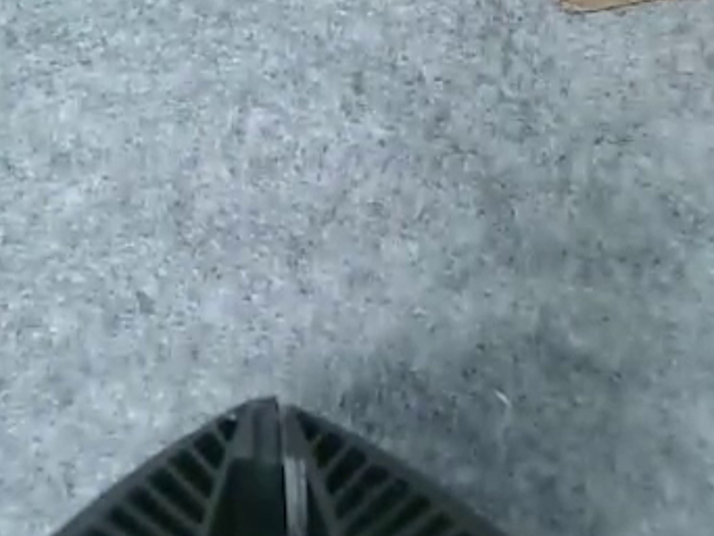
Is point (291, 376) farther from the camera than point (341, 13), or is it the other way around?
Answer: That's point (341, 13).
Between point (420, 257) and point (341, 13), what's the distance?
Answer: It comes to 6.1 centimeters.
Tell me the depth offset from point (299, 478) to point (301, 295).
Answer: 6.5 centimeters farther.
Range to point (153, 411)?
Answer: 17.0 centimeters or so.
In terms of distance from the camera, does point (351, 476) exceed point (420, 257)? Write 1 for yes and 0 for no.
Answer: 0
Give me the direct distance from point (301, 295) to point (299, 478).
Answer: It comes to 6.8 centimeters.
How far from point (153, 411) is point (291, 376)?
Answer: I'd say 2.6 centimeters.
